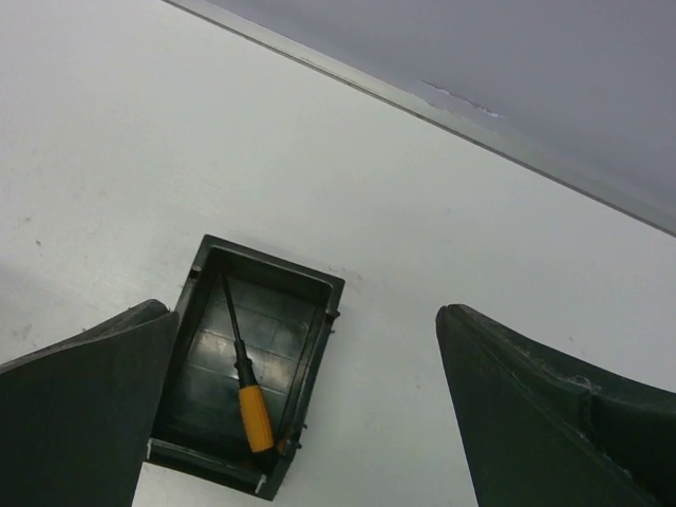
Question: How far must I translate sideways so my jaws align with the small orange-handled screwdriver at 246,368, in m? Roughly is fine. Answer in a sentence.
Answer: Lining my fingers up with the small orange-handled screwdriver at 246,368 takes a sideways move of 0.06m to the left.

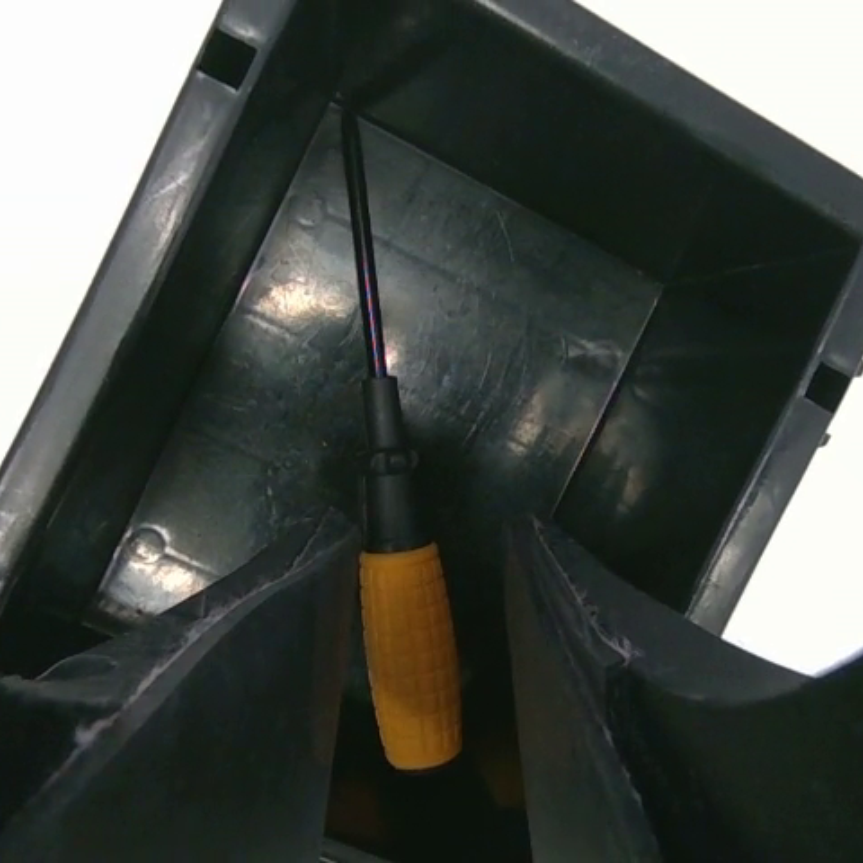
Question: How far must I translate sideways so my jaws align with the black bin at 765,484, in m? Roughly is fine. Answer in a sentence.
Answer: Lining my fingers up with the black bin at 765,484 takes a sideways move of 0.06m to the right.

